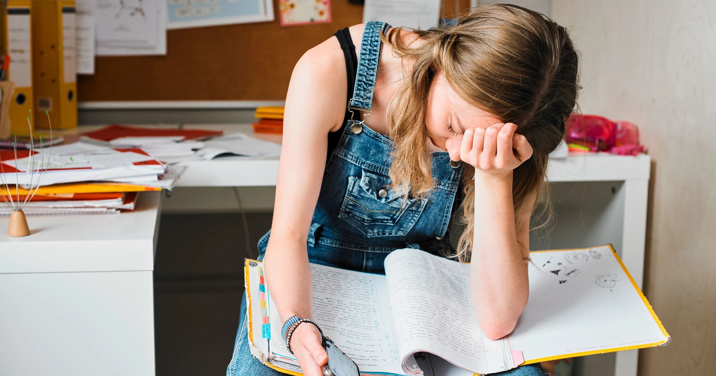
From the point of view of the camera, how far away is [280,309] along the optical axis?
0.68 m

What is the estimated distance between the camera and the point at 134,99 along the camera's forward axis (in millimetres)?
1605

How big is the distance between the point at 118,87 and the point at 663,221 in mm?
1444

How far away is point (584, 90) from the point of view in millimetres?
1337

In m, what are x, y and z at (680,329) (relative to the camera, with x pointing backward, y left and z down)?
(-1.00, -0.60, 0.26)

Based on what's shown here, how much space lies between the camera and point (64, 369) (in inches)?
28.3

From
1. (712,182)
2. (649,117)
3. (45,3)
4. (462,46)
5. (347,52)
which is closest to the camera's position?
(462,46)

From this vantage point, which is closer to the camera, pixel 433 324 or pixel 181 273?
pixel 433 324

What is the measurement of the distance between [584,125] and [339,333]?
75cm

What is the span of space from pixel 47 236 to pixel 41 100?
2.82 ft

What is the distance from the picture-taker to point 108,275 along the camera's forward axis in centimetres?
72

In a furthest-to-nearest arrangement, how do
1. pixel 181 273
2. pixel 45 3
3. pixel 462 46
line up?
1. pixel 181 273
2. pixel 45 3
3. pixel 462 46

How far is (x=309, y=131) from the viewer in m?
0.75

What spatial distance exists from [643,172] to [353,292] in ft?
2.22

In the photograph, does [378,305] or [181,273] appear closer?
[378,305]

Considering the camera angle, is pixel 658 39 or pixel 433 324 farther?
pixel 658 39

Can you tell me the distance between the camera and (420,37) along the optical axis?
2.57 ft

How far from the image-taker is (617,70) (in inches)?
46.7

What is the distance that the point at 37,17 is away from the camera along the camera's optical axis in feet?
4.58

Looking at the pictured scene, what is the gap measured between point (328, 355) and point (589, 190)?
85 centimetres

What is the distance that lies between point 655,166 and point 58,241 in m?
1.06

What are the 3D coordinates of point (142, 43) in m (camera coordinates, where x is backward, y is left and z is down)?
(-1.57, 0.62, -0.42)

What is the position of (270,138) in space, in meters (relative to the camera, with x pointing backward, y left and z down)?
(-1.30, 0.21, -0.12)
